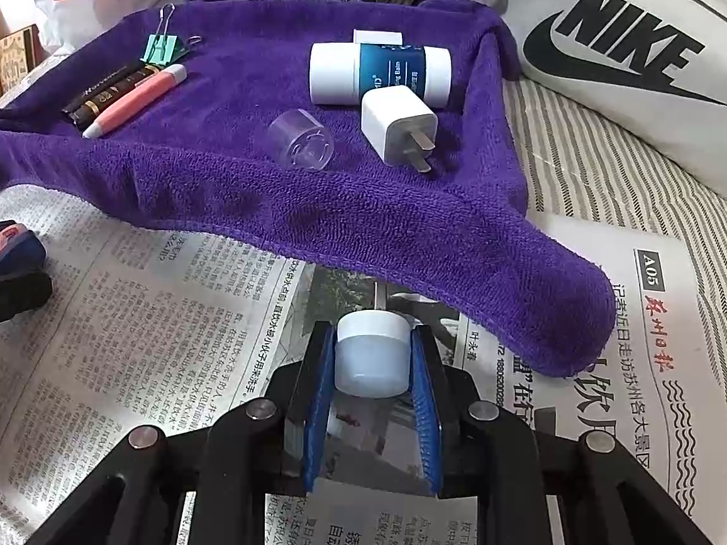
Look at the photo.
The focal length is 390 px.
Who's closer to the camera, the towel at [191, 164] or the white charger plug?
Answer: The towel
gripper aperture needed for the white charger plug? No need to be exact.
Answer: Approximately 36mm
